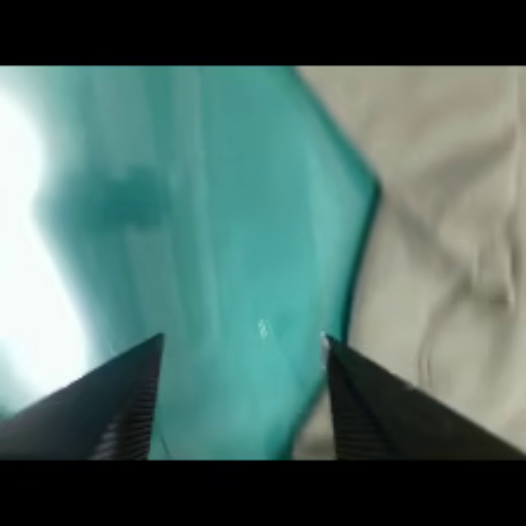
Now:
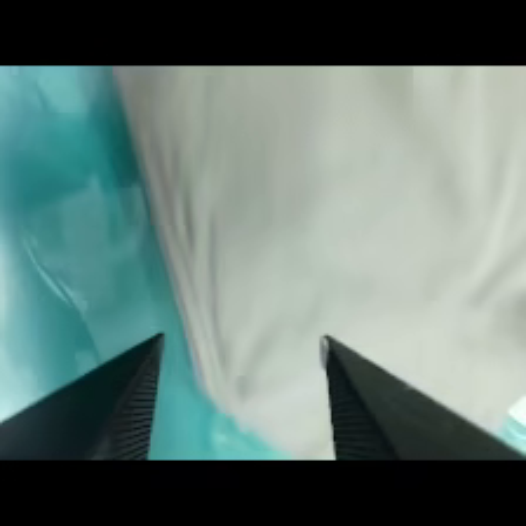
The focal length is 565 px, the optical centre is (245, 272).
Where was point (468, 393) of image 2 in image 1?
out of view
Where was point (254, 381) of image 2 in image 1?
out of view
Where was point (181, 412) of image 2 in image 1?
out of view
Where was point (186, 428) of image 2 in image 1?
out of view
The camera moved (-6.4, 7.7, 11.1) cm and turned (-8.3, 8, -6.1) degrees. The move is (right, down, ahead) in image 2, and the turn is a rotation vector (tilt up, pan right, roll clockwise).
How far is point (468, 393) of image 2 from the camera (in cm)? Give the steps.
In image 1: out of view, so can't triangulate
Depth ≈ 39.2 cm
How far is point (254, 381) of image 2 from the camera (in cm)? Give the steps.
In image 1: out of view, so can't triangulate
Depth ≈ 31.7 cm
